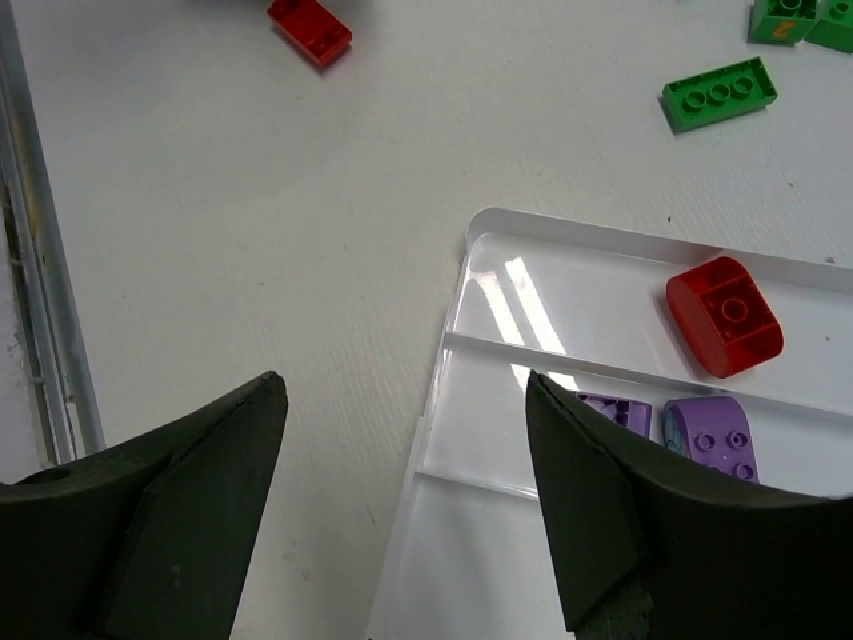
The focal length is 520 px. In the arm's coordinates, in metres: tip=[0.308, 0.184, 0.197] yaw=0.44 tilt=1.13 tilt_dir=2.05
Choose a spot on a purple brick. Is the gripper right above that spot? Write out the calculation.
Purple brick: at (707, 430)
Where the gripper would land: (440, 425)
Offset right in the image ≈ 0.142 m
Offset up in the image ≈ -0.005 m
Image right, in the arm's axes = (cos(yaw), sin(yaw)) = (cos(0.44), sin(0.44)) = (0.905, 0.426)
Image up, in the arm's axes = (-sin(yaw), cos(yaw)) = (-0.426, 0.905)
Move = offset right × image right + offset up × image up = 0.142 × (0.905, 0.426) + (-0.005) × (-0.426, 0.905) = (0.131, 0.056) m
Target = tip + move = (0.308, 0.184) + (0.131, 0.056) = (0.439, 0.240) m
Length of the move = √(0.131² + 0.056²) = 0.142 m
Lined up (within 0.02 m)? 0.142 ≥ 0.02, so no
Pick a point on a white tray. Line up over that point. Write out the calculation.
White tray: at (561, 296)
Where the gripper would land: (440, 425)
Offset right in the image ≈ 0.078 m
Offset up in the image ≈ 0.081 m
Image right, in the arm's axes = (cos(yaw), sin(yaw)) = (cos(0.44), sin(0.44)) = (0.905, 0.426)
Image up, in the arm's axes = (-sin(yaw), cos(yaw)) = (-0.426, 0.905)
Move = offset right × image right + offset up × image up = 0.078 × (0.905, 0.426) + 0.081 × (-0.426, 0.905) = (0.036, 0.107) m
Target = tip + move = (0.308, 0.184) + (0.036, 0.107) = (0.344, 0.291) m
Length of the move = √(0.036² + 0.107²) = 0.113 m
Lined up before moving (within 0.02 m)? 0.113 ≥ 0.02, so no
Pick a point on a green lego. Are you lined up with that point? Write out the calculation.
Green lego: at (736, 90)
Where the gripper would land: (440, 425)
Offset right in the image ≈ 0.196 m
Offset up in the image ≈ 0.214 m
Image right, in the arm's axes = (cos(yaw), sin(yaw)) = (cos(0.44), sin(0.44)) = (0.905, 0.426)
Image up, in the arm's axes = (-sin(yaw), cos(yaw)) = (-0.426, 0.905)
Move = offset right × image right + offset up × image up = 0.196 × (0.905, 0.426) + 0.214 × (-0.426, 0.905) = (0.086, 0.277) m
Target = tip + move = (0.308, 0.184) + (0.086, 0.277) = (0.394, 0.461) m
Length of the move = √(0.086² + 0.277²) = 0.290 m
Lined up (within 0.02 m)? 0.290 ≥ 0.02, so no
